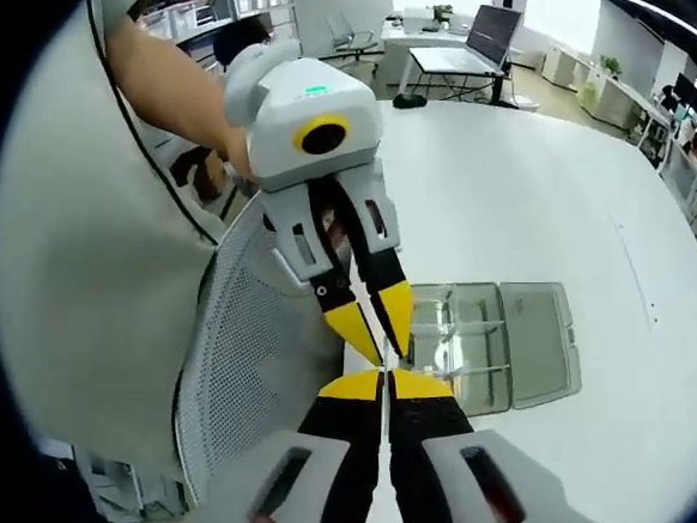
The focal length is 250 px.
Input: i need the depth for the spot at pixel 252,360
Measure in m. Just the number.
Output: 0.257
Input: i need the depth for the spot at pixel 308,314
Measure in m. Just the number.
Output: 0.341
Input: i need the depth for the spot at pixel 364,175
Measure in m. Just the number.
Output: 0.159
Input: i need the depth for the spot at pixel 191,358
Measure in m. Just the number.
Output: 0.192
